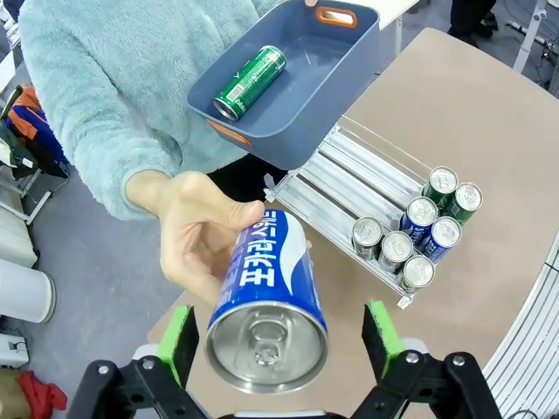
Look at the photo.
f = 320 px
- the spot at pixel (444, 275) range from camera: 56.1 centimetres
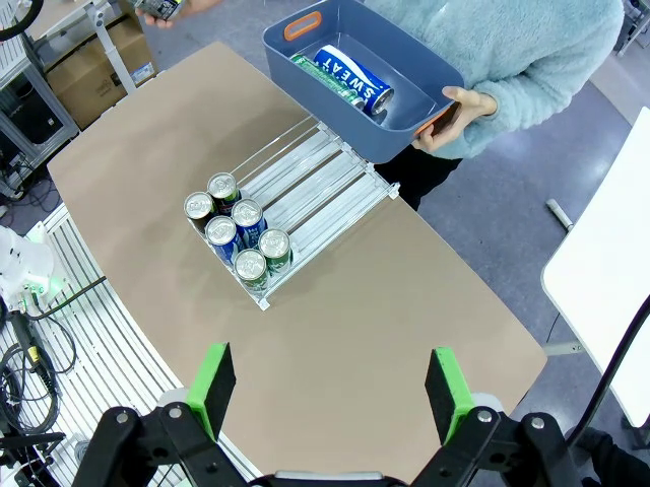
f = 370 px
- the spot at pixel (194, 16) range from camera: 201.3 centimetres
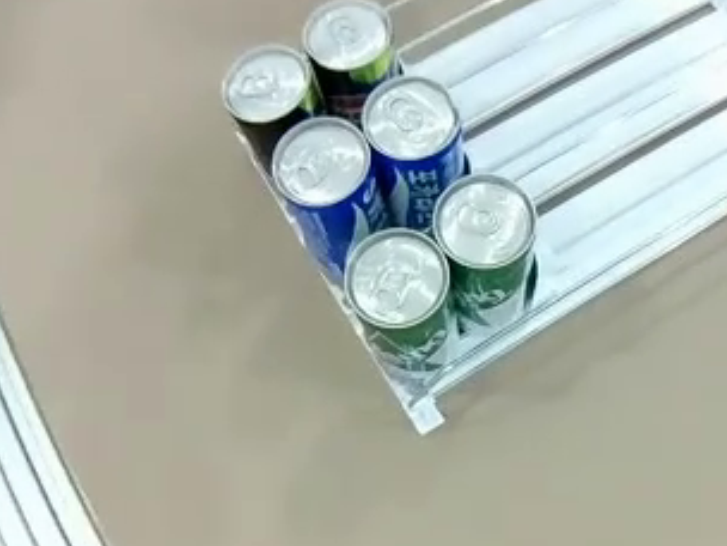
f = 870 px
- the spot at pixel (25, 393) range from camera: 73.1 centimetres
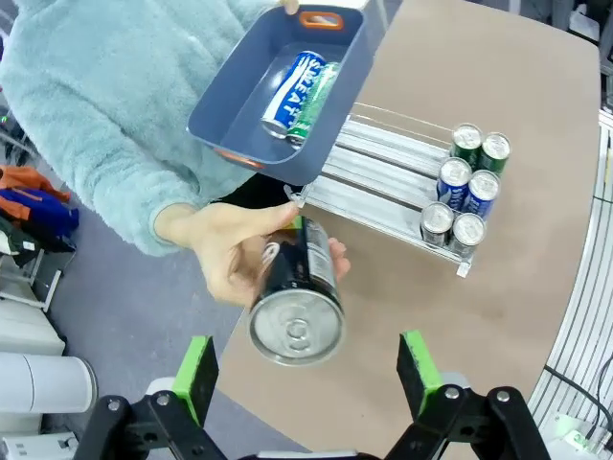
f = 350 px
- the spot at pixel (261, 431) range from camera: 143.3 centimetres
